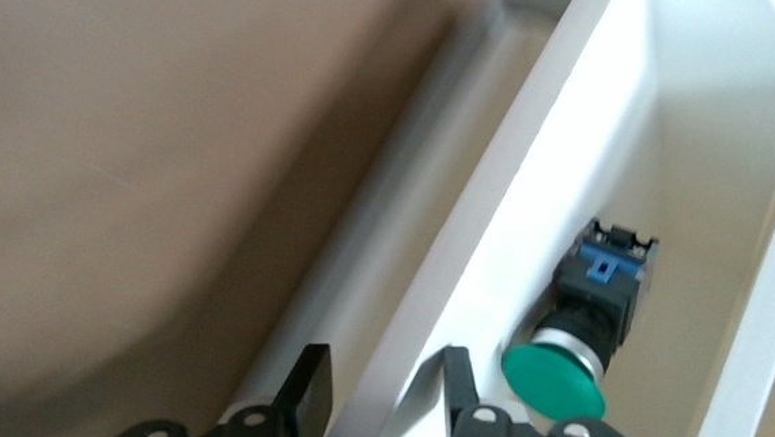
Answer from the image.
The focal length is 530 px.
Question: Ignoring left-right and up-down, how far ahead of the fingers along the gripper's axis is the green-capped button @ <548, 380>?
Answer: 0.8 inches

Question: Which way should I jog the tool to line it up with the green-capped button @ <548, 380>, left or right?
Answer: right

